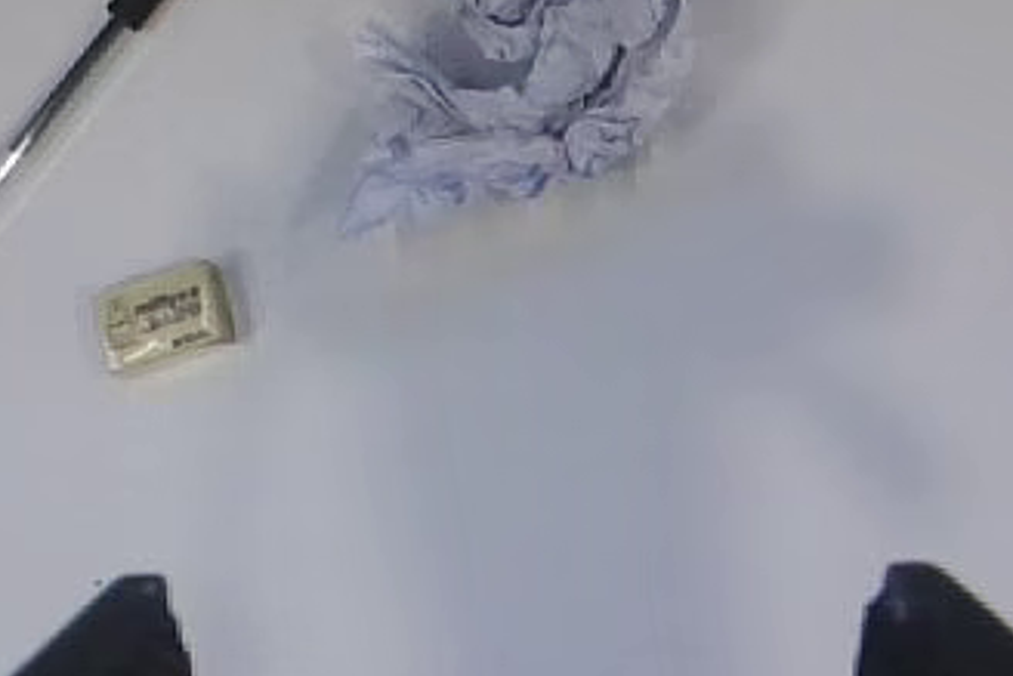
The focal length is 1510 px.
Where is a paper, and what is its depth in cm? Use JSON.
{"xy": [520, 47], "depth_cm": 37.0}
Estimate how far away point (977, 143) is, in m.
0.363
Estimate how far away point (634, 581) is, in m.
0.364
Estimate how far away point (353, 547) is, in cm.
37.9
